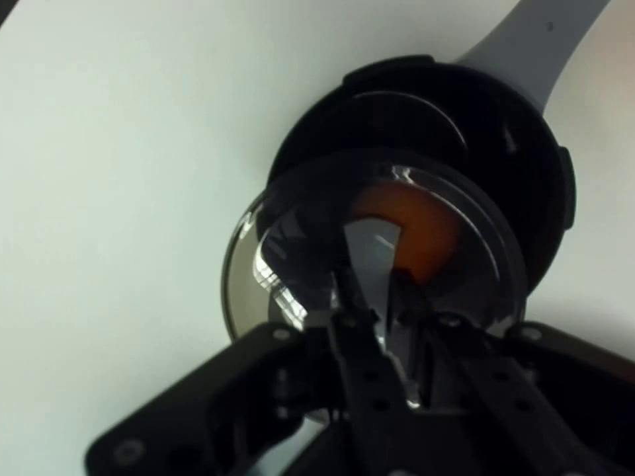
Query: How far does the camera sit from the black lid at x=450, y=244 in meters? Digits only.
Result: 0.182
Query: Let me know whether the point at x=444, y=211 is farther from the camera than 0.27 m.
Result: No
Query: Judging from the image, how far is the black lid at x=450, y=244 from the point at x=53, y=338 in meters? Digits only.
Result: 0.250
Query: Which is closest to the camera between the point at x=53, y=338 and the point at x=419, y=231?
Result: point at x=419, y=231
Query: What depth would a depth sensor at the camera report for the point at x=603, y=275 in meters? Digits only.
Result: 0.287
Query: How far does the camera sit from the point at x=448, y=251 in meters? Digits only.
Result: 0.183
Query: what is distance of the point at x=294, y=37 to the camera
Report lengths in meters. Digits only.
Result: 0.245
